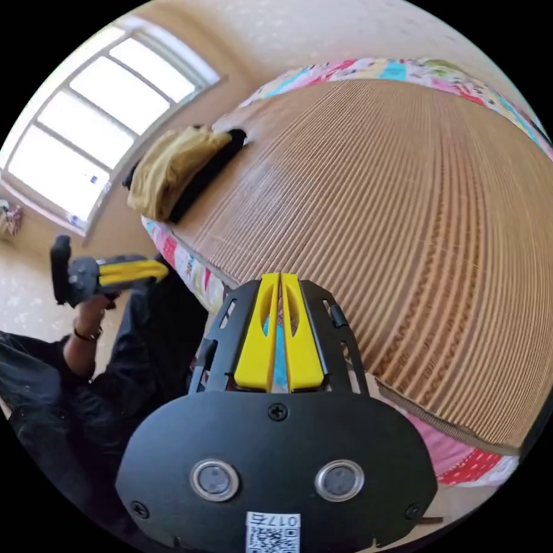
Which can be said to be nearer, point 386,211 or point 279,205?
point 386,211

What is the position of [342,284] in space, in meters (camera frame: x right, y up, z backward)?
(0.042, -0.005, -0.105)

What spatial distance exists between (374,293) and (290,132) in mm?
199

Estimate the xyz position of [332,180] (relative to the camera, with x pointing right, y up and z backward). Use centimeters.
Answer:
(4.6, 8.0, -12.6)

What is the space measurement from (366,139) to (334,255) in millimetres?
133

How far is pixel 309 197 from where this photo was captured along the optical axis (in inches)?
5.15

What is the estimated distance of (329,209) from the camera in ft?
0.398

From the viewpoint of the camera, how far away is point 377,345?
8.7 centimetres

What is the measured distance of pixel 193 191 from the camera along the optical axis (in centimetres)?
19.9

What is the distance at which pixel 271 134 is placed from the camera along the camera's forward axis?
0.176 m

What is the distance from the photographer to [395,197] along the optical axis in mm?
104

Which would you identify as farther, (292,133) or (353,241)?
(292,133)

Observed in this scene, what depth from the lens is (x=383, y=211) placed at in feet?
0.338

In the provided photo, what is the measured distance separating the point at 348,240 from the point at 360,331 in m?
0.060

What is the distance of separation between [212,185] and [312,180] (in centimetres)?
13.8

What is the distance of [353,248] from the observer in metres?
0.107

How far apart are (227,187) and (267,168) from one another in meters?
0.052

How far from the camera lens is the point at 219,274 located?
0.158 m

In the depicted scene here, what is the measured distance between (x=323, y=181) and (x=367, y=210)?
4.6cm

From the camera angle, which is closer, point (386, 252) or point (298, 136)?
point (386, 252)

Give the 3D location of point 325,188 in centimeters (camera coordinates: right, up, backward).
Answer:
(3.9, 7.2, -12.7)
